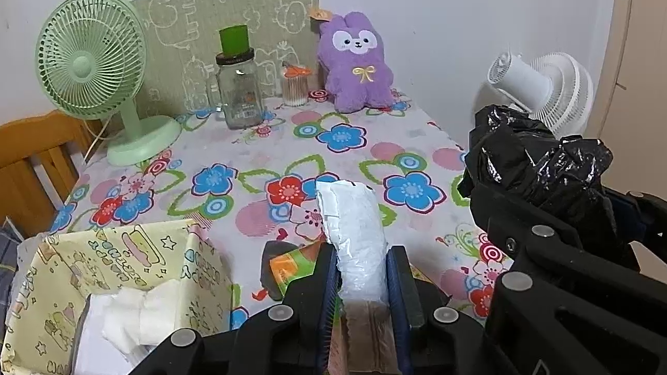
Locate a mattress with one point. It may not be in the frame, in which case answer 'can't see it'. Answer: can't see it
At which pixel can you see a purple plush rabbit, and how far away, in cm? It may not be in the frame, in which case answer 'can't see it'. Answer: (356,62), 58.9 cm
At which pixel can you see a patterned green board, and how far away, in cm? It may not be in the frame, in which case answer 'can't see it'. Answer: (231,16), 57.3 cm
